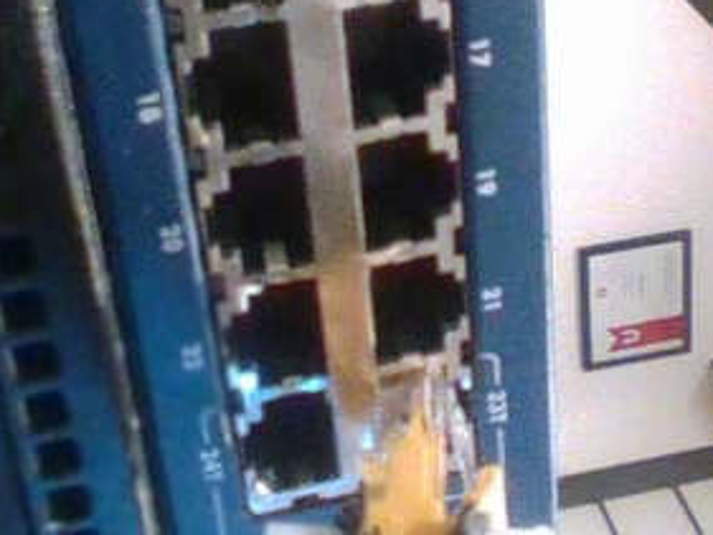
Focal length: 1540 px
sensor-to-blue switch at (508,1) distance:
5.5 in
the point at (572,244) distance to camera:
162.3 in
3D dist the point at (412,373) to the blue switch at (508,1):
1.7 in
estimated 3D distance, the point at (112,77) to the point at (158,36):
0.2 in
